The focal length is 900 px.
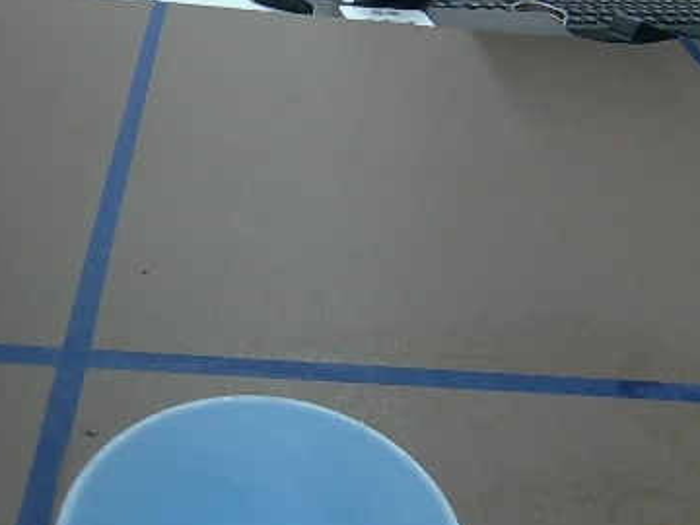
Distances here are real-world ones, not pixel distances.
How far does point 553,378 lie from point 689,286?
0.110m

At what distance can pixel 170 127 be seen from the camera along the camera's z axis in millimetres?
486

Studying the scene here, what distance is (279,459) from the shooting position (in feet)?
0.657

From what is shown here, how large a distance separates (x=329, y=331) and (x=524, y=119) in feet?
0.850

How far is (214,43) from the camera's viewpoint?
1.948 feet

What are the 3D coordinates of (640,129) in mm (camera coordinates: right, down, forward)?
(179, -82, 574)

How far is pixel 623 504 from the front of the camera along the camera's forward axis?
307 millimetres

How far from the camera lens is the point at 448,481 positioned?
30.2 cm

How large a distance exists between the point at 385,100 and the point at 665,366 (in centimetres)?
25.4

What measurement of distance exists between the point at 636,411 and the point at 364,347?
10.4 centimetres

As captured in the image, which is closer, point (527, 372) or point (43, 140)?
point (527, 372)

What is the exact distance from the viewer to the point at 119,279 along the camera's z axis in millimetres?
367

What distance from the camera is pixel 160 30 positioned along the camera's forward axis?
23.76 inches

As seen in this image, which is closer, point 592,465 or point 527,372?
point 592,465

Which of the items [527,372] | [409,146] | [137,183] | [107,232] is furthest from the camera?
[409,146]

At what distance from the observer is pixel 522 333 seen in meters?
0.377

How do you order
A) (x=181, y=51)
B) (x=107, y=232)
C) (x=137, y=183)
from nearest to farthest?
(x=107, y=232)
(x=137, y=183)
(x=181, y=51)

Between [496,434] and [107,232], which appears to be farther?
[107,232]

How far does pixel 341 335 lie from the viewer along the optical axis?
358 millimetres

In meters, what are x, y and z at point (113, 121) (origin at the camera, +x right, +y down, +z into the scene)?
(-0.129, -0.077, 0.483)

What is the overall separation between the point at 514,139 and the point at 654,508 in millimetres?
277

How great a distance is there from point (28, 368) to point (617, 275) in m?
0.266

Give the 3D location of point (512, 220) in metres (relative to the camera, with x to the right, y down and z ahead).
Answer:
(0.080, -0.021, 0.455)
